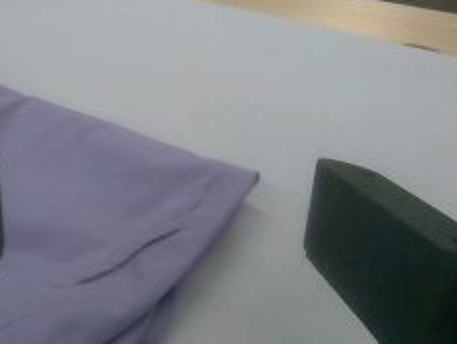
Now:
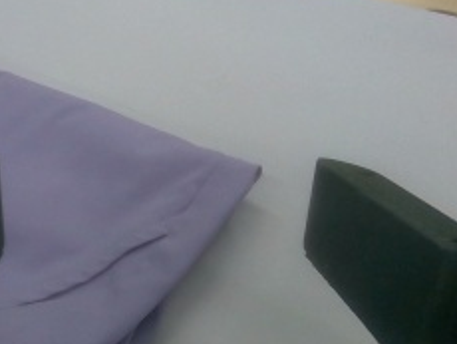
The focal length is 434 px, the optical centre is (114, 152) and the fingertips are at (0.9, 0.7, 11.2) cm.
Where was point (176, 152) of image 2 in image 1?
[183, 162]
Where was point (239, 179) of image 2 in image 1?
[240, 184]
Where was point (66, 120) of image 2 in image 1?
[86, 137]
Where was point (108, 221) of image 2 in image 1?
[126, 221]
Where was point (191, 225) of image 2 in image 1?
[201, 220]
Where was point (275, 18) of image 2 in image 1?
[268, 52]
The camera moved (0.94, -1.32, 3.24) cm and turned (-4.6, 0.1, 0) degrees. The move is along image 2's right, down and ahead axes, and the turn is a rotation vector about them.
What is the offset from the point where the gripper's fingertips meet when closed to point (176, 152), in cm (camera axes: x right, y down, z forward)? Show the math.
Match in image 1: (183, 162)
Lens distortion: small
With the camera's turn undone = (183, 162) rotated by (4.6, -0.1, 0) degrees = (182, 127)
Disparity in y = 127 - 152 = -25 px
Pixels from centre = 127 - 152 = -25 px
Depth = (focal length × move down - pixels from centre × move ahead) / disparity = (434 × (-1.32) - (-25) × 3.24) / (-25) = (-572.88 - (-81)) / (-25) = -491.88 / (-25) = 19.7 cm
Right of the camera = (x - centre x) × depth / focal length = (176 - 114) × 19.7 / 434 = 2.8 cm
Down from the camera = (y - centre y) × depth / focal length = (152 - 152) × 19.7 / 434 = 0.0 cm
Offset = (right, down, depth) - fingertips = (2.8, 0.0, 19.7) - (0.9, 0.7, 11.2) = (1.9, -0.7, 8.5) cm
If I closed now, would that point be between the fingertips? no
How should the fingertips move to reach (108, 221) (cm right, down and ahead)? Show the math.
Match in image 1: (126, 221)
Lens distortion: small
With the camera's turn undone = (126, 221) rotated by (4.6, -0.1, 0) degrees = (125, 186)
Disparity in y = 186 - 221 = -35 px
Pixels from centre = 186 - 152 = 34 px
Depth = (focal length × move down - pixels from centre × move ahead) / disparity = (434 × (-1.32) - 34 × 3.24) / (-35) = (-572.88 - 110.16) / (-35) = -683.04 / (-35) = 19.5 cm
Right of the camera = (x - centre x) × depth / focal length = (108 - 114) × 19.5 / 434 = -0.3 cm
Down from the camera = (y - centre y) × depth / focal length = (221 - 152) × 19.5 / 434 = 3.1 cm
Offset = (right, down, depth) - fingertips = (-0.3, 3.1, 19.5) - (0.9, 0.7, 11.2) = (-1.2, 2.4, 8.3) cm
If I closed now, would that point be between the fingertips? no
